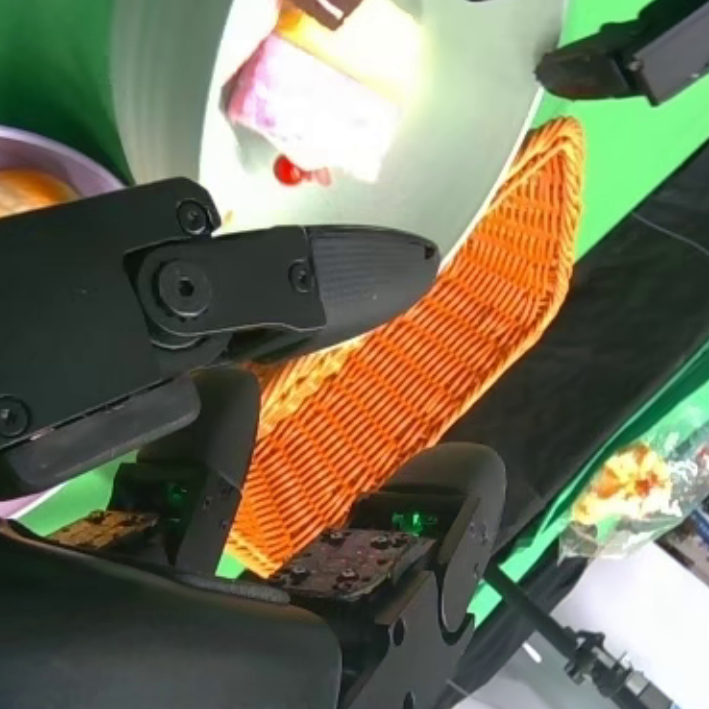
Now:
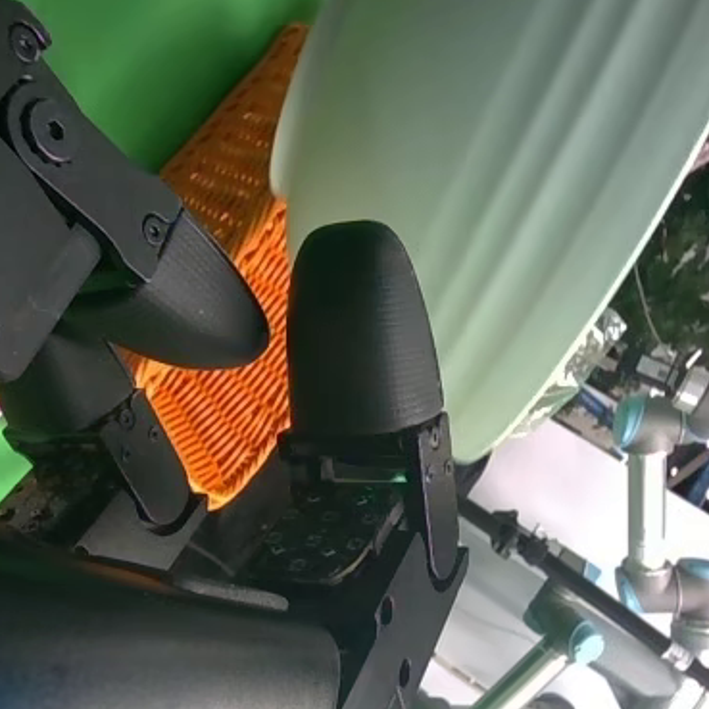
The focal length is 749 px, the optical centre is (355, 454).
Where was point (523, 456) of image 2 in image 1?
[621, 579]
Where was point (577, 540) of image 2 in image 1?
[664, 679]
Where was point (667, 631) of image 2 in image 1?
out of view
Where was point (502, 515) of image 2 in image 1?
[586, 637]
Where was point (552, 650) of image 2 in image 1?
out of view
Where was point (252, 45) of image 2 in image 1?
hidden
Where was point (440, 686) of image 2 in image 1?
out of view
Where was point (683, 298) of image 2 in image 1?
out of view
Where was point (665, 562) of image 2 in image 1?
out of view
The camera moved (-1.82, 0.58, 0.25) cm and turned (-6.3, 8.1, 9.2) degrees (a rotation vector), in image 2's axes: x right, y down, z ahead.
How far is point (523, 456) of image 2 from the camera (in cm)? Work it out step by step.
Same point in image 1: (621, 579)
Lens distortion: small
Without the rotation = (621, 579) rotated by (6.3, -8.1, -9.2) degrees = (514, 459)
Disparity in x = 514 − 523 = -9 px, too small to triangulate
Depth by eye ≈ 205.7 cm
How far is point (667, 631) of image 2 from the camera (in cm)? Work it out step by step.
Same point in image 1: out of view, so can't triangulate
Depth by eye ≈ 161.3 cm
